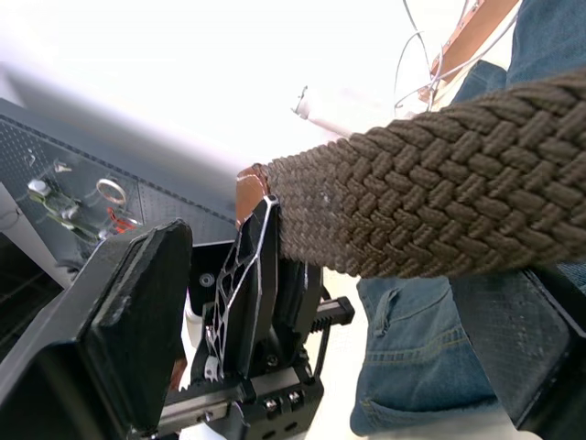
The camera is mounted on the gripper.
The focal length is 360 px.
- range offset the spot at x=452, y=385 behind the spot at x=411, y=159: 0.174 metres
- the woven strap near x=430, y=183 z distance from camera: 0.063 metres
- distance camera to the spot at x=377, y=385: 0.324 metres
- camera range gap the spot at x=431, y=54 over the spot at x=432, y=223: 0.533 metres
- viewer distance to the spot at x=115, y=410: 0.063 metres
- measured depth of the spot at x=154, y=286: 0.069 metres
